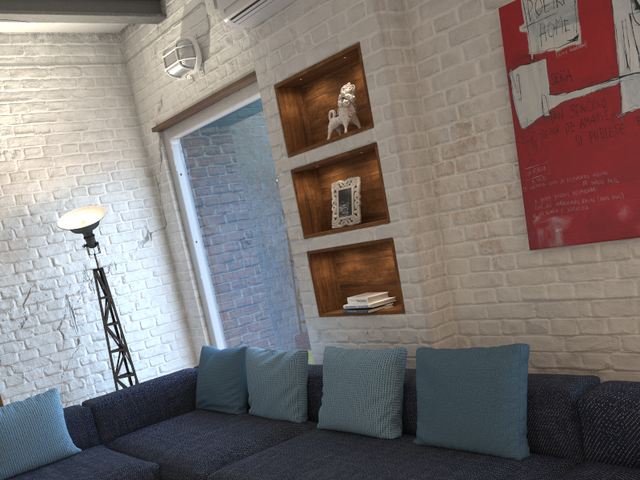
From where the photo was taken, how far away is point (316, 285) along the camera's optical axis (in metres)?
3.95

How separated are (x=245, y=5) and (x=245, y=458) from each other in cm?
220

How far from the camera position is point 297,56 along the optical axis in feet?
12.3

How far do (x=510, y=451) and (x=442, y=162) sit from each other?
1424 mm

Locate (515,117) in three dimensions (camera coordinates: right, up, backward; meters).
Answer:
(0.79, 0.48, -2.99)

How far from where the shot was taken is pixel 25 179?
498cm

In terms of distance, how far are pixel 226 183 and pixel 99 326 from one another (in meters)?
1.42

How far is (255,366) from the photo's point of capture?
3.85 metres

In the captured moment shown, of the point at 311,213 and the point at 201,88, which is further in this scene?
the point at 201,88

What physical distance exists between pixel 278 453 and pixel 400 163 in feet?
4.69

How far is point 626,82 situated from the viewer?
263 cm

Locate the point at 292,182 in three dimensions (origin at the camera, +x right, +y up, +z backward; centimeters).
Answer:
(-15, 30, -395)

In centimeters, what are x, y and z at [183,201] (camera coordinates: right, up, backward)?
(-101, 27, -535)

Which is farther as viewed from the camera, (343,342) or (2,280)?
(2,280)

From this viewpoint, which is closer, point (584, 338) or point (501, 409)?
point (501, 409)

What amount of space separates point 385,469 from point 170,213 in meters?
3.36

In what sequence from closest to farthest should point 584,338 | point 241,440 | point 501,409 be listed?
1. point 501,409
2. point 584,338
3. point 241,440

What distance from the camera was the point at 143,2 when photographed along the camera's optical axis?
16.2 ft

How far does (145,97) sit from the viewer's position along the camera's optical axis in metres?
5.42

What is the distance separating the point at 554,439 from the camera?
8.21 feet

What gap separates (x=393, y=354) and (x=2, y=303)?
9.89ft

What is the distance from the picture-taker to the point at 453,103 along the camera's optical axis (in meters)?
3.26

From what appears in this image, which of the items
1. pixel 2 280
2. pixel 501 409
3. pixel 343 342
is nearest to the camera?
pixel 501 409
